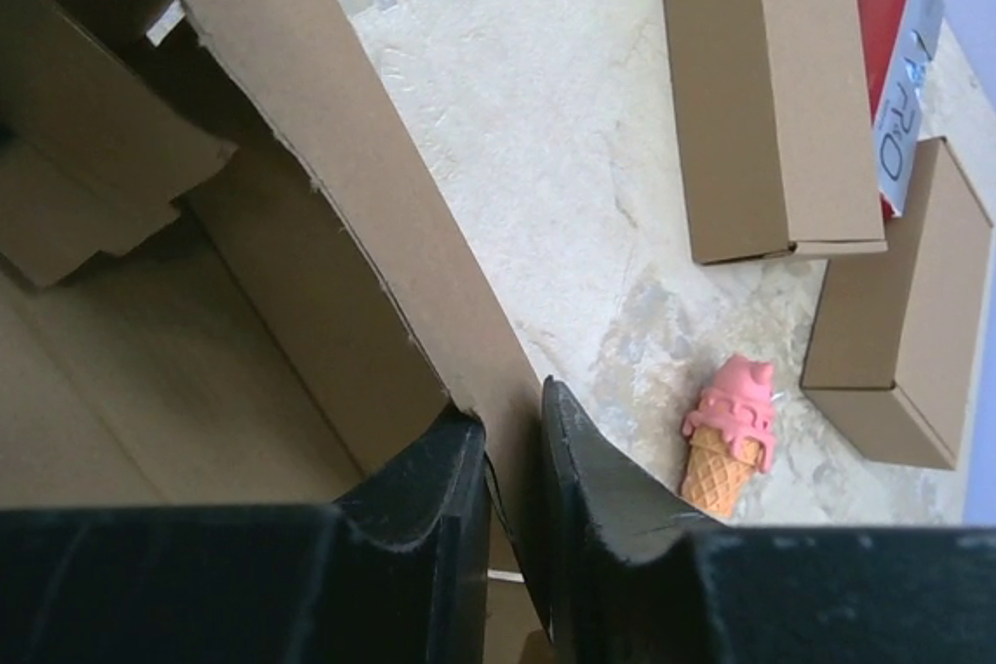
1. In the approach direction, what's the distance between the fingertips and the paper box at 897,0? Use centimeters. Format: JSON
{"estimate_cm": 34.6}
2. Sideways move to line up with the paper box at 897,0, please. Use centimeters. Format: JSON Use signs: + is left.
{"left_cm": -24.0}
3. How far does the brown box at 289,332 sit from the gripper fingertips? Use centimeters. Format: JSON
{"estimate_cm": 8.4}
